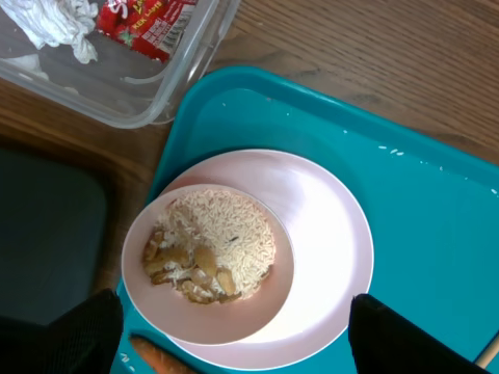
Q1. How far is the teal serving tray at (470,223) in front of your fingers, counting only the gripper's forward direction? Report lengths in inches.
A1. 6.8

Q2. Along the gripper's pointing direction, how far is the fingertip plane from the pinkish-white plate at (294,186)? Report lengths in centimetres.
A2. 16.9

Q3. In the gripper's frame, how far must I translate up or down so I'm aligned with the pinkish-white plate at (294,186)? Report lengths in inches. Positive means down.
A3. +1.7

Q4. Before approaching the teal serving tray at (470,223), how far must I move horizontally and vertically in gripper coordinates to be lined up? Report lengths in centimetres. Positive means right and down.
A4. +20.0, +8.1

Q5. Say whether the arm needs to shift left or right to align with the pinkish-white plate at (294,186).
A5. right

